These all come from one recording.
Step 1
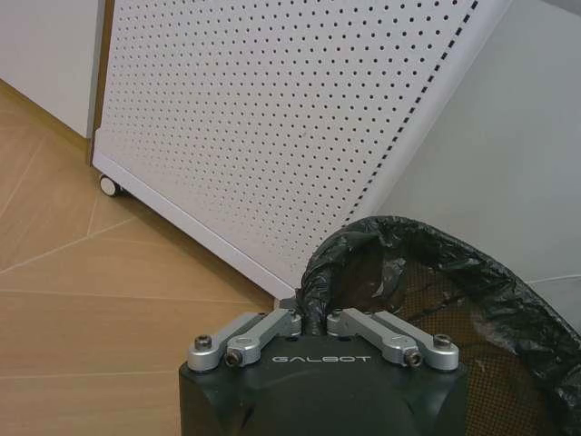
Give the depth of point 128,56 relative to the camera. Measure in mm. 604
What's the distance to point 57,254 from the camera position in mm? 608
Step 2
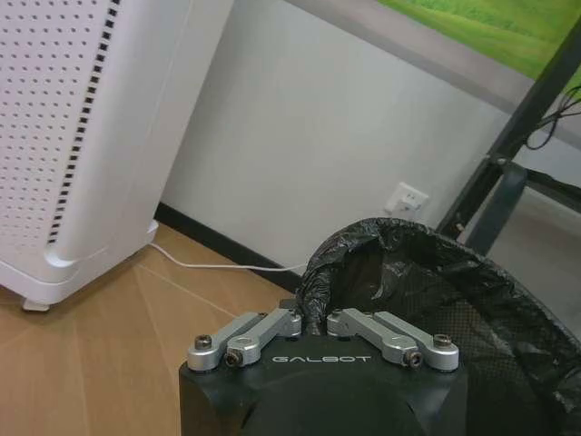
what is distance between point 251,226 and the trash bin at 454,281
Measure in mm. 805
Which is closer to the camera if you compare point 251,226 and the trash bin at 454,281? trash bin at 454,281
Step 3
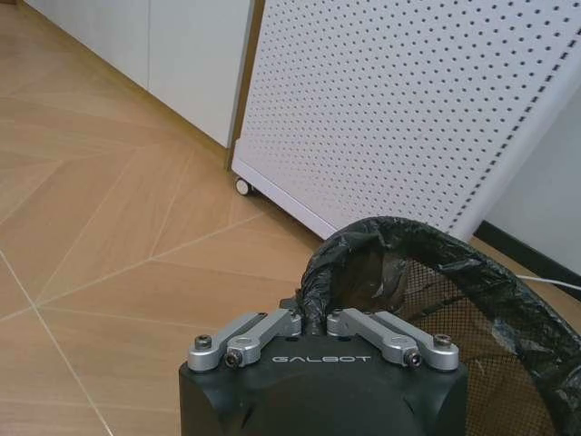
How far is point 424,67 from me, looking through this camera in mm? 542
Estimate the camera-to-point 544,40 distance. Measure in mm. 443
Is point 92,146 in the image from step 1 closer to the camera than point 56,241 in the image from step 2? No
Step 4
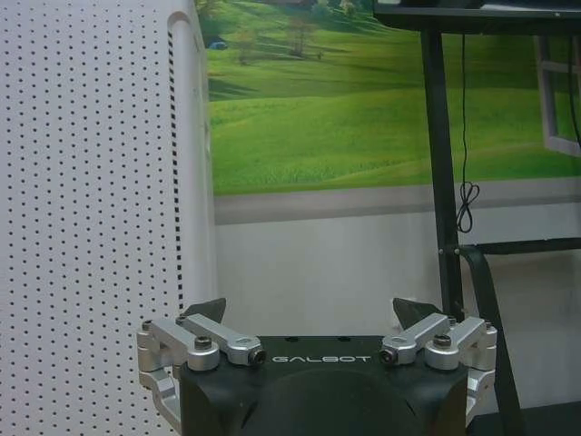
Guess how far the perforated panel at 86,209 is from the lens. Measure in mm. 499
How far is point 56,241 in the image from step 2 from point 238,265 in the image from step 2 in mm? 563
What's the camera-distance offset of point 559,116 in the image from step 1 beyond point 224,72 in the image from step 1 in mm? 269
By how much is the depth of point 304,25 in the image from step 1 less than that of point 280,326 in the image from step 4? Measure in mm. 583
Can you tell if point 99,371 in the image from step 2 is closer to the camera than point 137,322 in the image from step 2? Yes
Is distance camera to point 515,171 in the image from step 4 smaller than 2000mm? Yes
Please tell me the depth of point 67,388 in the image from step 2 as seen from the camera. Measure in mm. 528
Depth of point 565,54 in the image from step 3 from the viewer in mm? 440
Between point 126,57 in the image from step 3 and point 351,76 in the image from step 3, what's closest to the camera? point 351,76 in the image from step 3
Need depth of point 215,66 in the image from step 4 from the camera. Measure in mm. 1063
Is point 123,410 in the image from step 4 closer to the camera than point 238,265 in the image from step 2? Yes
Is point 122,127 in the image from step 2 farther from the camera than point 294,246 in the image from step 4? No
